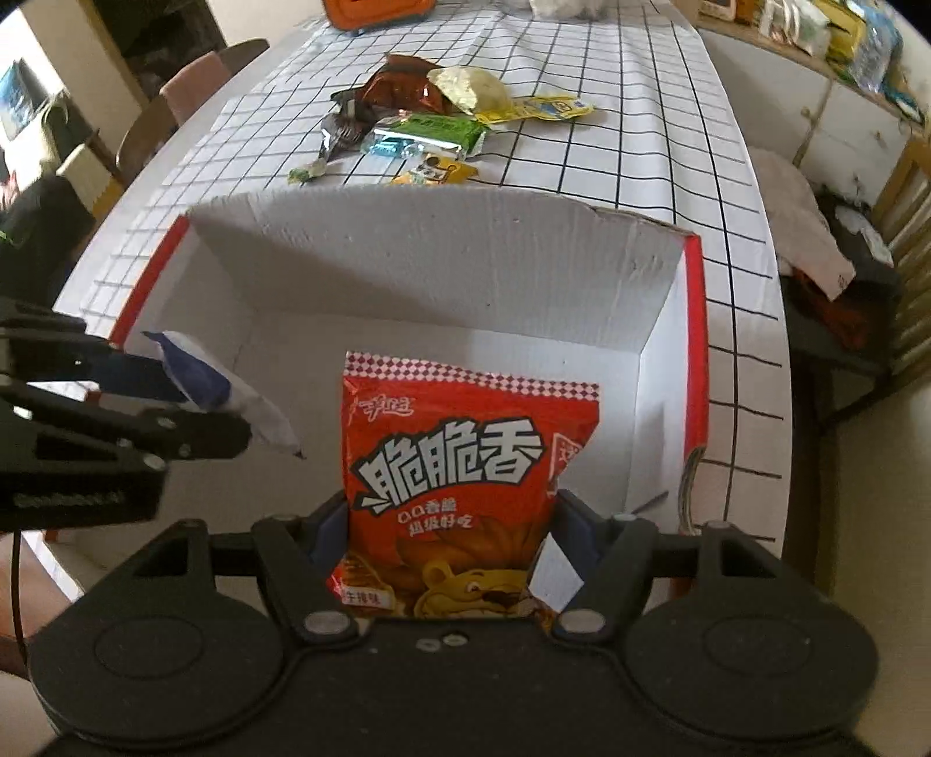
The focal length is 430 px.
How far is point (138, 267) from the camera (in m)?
0.357
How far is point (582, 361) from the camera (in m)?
0.247
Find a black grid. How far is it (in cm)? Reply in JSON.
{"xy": [661, 151], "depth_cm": 31.3}
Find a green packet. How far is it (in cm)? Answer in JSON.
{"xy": [454, 135], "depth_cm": 32.8}
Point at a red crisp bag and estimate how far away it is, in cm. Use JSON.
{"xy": [454, 458], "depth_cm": 12.1}
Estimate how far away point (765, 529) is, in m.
0.194
